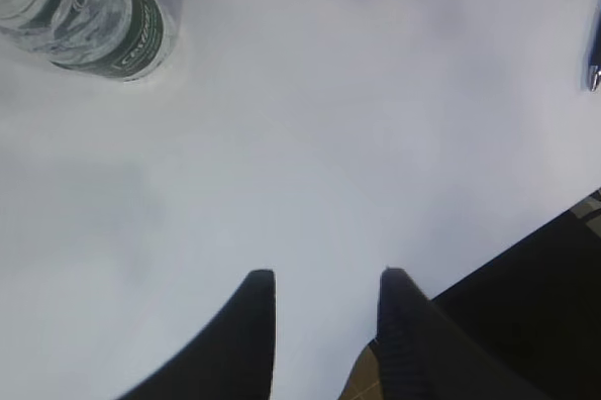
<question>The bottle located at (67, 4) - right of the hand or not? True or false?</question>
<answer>false</answer>
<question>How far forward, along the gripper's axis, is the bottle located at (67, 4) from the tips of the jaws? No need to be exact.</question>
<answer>12cm</answer>
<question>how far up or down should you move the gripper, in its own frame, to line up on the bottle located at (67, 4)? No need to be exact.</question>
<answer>up by 6cm</answer>
